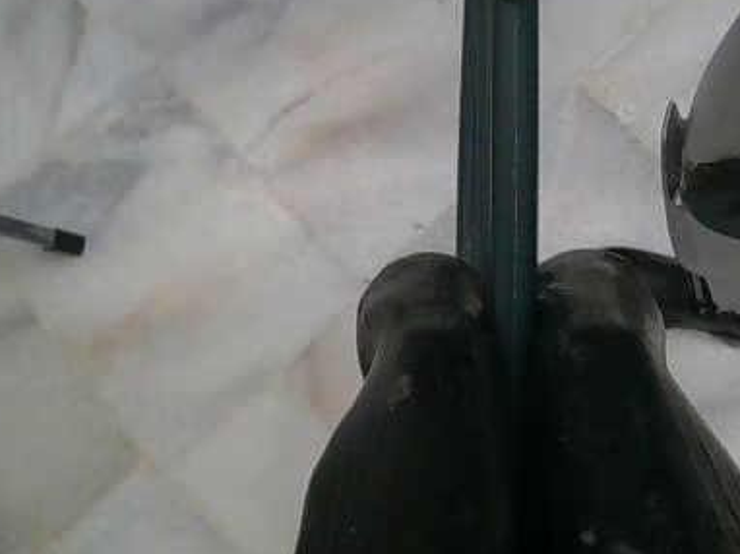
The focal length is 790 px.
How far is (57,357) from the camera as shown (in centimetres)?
85.4

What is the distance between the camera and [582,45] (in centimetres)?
81.5

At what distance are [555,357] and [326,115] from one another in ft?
2.639

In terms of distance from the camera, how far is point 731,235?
428mm

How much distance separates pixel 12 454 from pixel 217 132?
0.393m

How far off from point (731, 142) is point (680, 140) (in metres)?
0.057

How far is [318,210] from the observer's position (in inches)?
32.84

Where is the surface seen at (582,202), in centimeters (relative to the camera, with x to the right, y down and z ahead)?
(21.6, -7.6, 77.8)

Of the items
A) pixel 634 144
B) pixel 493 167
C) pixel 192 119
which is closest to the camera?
pixel 493 167

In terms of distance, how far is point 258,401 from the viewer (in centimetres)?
80.6

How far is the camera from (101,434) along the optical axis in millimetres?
828

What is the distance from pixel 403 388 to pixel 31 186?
919 millimetres

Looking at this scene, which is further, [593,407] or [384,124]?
[384,124]

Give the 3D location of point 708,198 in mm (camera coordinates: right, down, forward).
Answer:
(184, -43, 410)

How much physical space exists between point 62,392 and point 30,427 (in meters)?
0.047

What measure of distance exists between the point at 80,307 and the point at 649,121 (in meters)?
0.627

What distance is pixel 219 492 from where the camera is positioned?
795 millimetres

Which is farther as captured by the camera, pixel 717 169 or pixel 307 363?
pixel 307 363

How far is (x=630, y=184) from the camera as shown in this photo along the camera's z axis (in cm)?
77.1

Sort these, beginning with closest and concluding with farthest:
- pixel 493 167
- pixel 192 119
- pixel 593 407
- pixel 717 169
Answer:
1. pixel 593 407
2. pixel 493 167
3. pixel 717 169
4. pixel 192 119

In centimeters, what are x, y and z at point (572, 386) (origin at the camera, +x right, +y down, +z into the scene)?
(1.8, 1.0, 6.9)

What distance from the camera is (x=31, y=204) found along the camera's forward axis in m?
0.897

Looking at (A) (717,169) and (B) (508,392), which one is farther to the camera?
(A) (717,169)
